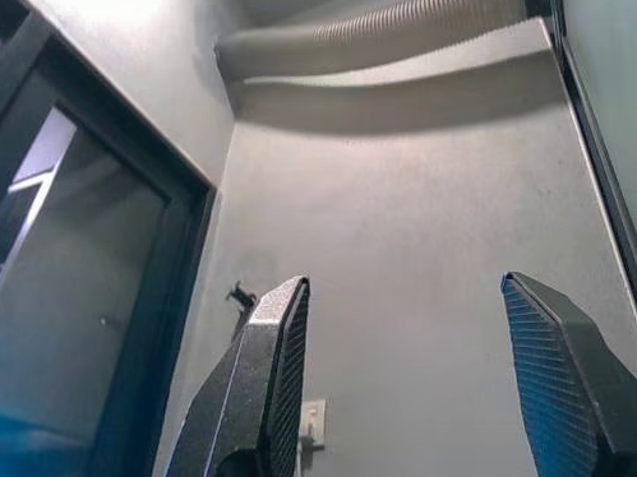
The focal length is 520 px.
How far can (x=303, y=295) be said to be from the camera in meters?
0.106

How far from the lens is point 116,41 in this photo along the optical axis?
46.14 inches

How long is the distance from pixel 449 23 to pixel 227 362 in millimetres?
1277

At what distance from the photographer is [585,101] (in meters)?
1.039

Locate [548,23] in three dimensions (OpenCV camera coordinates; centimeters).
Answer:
(55.5, -52.1, 120.1)

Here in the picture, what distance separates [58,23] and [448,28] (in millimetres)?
841

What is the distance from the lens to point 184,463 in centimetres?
6.7

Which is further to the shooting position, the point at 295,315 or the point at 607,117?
the point at 607,117

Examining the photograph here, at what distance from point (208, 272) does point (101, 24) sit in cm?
62.8

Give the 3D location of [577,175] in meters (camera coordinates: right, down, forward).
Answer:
(0.562, -0.137, 1.085)

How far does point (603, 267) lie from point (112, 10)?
3.898ft

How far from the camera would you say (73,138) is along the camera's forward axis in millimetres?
1077

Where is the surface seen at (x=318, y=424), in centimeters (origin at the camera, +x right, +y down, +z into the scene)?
(0.0, 40.0, 113.2)

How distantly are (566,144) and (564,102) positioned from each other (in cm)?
11.5

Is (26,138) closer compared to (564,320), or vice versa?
(564,320)

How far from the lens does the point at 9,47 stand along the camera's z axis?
92.6 centimetres

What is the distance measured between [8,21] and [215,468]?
1133mm

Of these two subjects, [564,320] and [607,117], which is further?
[607,117]

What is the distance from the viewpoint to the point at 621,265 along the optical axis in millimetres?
958

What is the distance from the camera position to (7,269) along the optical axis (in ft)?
3.090

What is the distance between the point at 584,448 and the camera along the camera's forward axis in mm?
69
